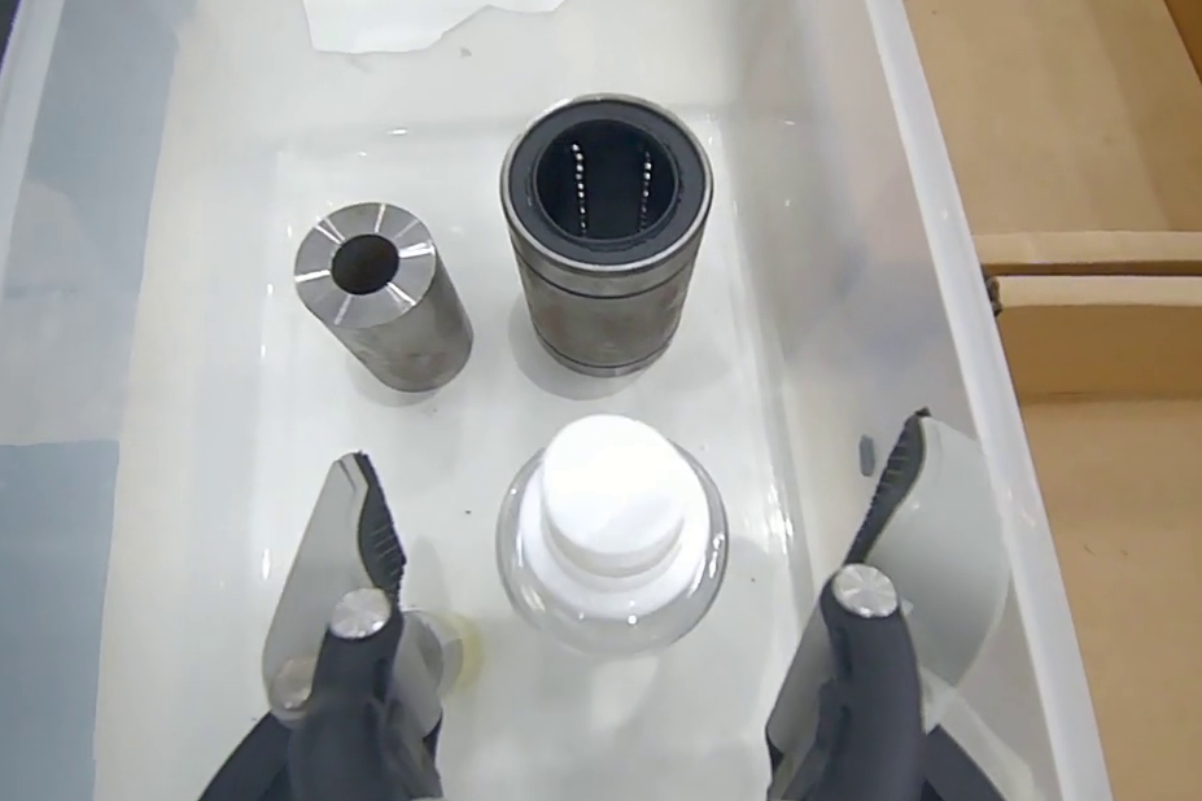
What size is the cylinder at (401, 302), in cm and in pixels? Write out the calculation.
True size ≈ 5.8 cm
Opposite edges: (321, 220), (463, 366)
Apparent size = √((463 - 321)² + (366 - 220)²) = 204 px
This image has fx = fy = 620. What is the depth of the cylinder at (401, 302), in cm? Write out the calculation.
Distance = focal length × true size / apparent size = 620 × 5.8 / 204 = 17.6 cm
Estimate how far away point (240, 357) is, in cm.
20.9
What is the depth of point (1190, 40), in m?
0.250
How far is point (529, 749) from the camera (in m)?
0.183
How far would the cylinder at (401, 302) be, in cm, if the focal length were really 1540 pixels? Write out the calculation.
Distance = focal length × true size / apparent size = 1540 × 5.8 / 204 = 43.8 cm
